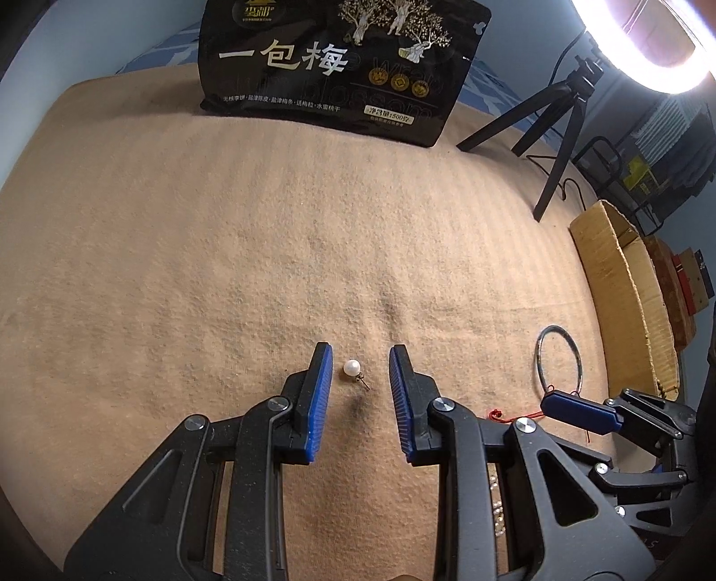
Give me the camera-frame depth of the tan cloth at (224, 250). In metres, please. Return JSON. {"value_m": 0.145}
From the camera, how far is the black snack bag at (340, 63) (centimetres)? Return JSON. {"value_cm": 17.8}
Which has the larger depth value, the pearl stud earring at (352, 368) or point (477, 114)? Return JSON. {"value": "point (477, 114)"}
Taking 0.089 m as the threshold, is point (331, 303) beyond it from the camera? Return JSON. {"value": true}
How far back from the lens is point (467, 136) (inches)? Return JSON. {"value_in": 11.4}
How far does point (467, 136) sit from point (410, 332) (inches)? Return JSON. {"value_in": 10.7}
